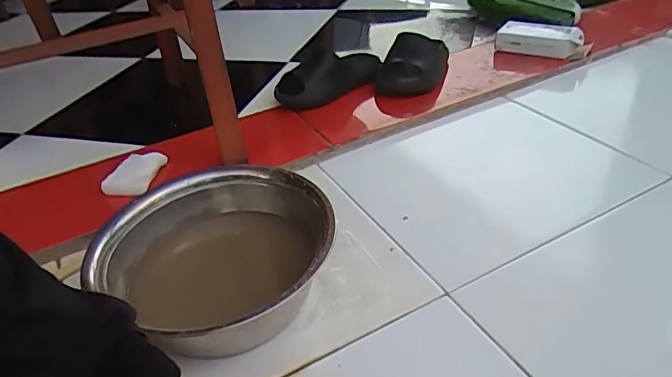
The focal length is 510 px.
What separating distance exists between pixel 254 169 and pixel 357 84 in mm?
417

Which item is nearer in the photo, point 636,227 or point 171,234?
point 171,234

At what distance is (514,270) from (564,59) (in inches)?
17.63

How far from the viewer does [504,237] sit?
1127 millimetres

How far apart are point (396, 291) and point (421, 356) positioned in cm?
7.9

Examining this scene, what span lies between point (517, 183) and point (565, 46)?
0.963 feet

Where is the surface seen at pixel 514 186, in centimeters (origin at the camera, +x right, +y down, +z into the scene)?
(37.2, -0.3, 105.1)

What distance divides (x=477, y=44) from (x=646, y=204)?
0.55 metres

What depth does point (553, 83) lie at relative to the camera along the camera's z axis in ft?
3.33

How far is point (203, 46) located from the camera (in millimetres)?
694

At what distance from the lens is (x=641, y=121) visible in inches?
44.83

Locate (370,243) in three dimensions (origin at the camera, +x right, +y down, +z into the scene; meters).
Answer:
(0.043, 0.070, 0.641)

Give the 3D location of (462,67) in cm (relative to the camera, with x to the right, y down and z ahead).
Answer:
(27.3, -26.1, 108.9)

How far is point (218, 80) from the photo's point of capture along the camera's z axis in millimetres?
723

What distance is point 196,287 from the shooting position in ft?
2.04

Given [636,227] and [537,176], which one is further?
[537,176]

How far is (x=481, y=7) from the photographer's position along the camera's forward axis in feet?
4.22

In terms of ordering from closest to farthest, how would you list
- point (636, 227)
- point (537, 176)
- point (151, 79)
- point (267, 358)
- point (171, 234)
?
point (267, 358)
point (171, 234)
point (636, 227)
point (537, 176)
point (151, 79)

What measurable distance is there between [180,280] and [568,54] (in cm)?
87.3

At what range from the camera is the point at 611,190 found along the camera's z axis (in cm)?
92.8

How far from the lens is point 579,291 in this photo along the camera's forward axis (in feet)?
2.90

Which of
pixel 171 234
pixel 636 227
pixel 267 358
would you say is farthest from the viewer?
pixel 636 227
